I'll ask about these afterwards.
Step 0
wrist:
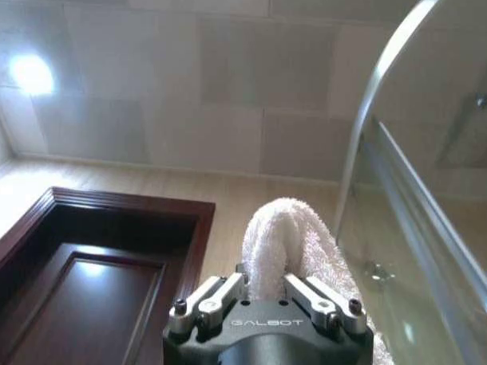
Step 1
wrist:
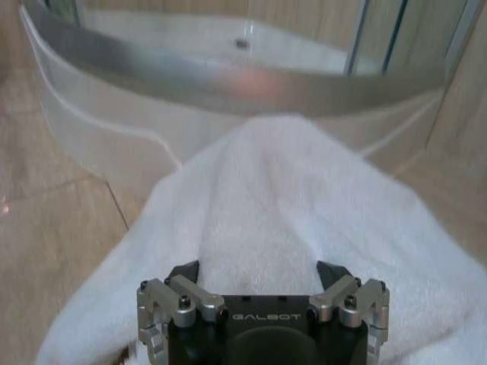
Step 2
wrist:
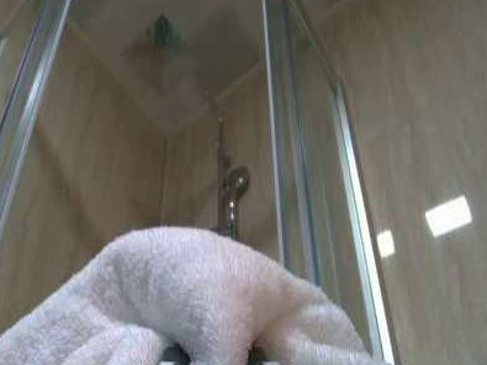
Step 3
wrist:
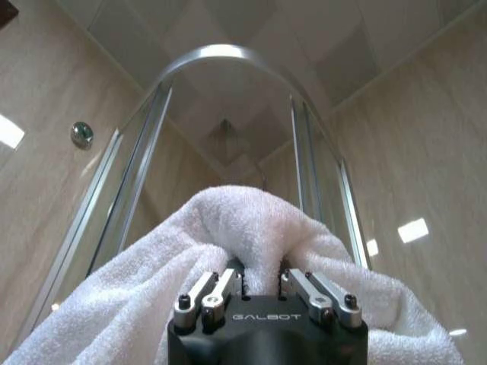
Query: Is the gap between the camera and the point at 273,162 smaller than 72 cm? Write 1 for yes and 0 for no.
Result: 0
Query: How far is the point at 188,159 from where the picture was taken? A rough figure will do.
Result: The point at 188,159 lies at roughly 161 cm from the camera.
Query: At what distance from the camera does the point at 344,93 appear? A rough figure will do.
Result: Seen from the camera, the point at 344,93 lies at a depth of 139 cm.
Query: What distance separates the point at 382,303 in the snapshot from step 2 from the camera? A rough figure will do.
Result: From the lens, the point at 382,303 in the snapshot from step 2 is about 103 cm away.
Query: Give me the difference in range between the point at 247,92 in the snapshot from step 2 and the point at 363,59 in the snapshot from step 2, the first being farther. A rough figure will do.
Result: Relative to the point at 363,59 in the snapshot from step 2, the point at 247,92 in the snapshot from step 2 is further back by 28 cm.
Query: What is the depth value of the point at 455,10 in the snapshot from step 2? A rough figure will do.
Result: Relative to the camera, the point at 455,10 in the snapshot from step 2 sits at a depth of 133 cm.
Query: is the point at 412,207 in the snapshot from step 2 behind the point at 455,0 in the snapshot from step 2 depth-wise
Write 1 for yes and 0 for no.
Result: 0
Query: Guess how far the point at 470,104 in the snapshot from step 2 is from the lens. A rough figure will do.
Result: Measured from the camera, the point at 470,104 in the snapshot from step 2 is 118 cm away.
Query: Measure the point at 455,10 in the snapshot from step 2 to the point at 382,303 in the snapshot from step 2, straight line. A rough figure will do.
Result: The vector from the point at 455,10 in the snapshot from step 2 to the point at 382,303 in the snapshot from step 2 has a length of 74 cm.
